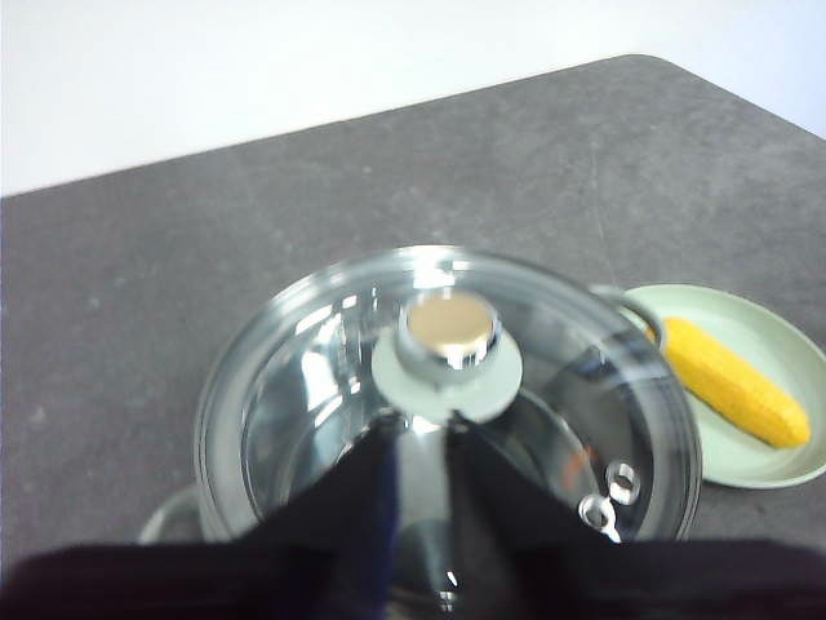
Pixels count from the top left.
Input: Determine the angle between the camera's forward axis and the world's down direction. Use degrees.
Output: About 45°.
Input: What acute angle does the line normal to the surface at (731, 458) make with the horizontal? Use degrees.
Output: About 89°.
